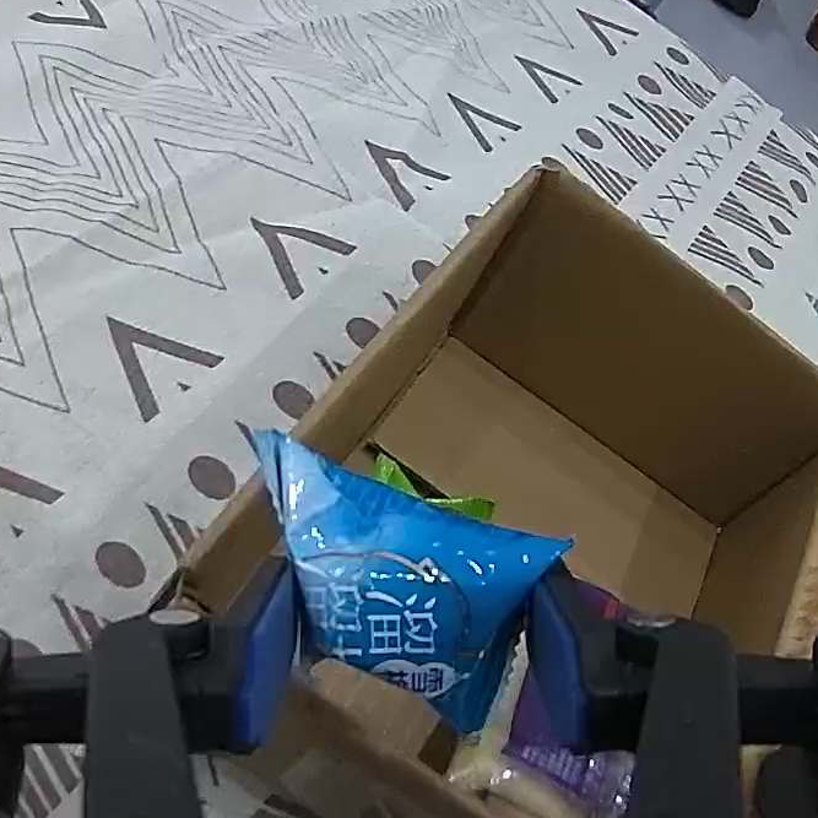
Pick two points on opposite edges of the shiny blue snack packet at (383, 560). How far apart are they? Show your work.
Real size ≈ 2.8 cm
Endpoints: (346, 663), (408, 494)
Size in the image = √((408 - 346)² + (663 - 494)²) = 180 px
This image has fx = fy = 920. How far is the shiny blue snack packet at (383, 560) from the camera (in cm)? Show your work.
Depth = focal length × real size / size in the image = 920 × 2.8 / 180 = 14.3 cm
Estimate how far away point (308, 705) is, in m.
0.18
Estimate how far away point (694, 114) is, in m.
0.56
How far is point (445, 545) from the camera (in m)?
0.14
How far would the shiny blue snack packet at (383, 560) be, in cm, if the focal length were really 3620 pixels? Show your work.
Depth = focal length × real size / size in the image = 3620 × 2.8 / 180 = 56.3 cm
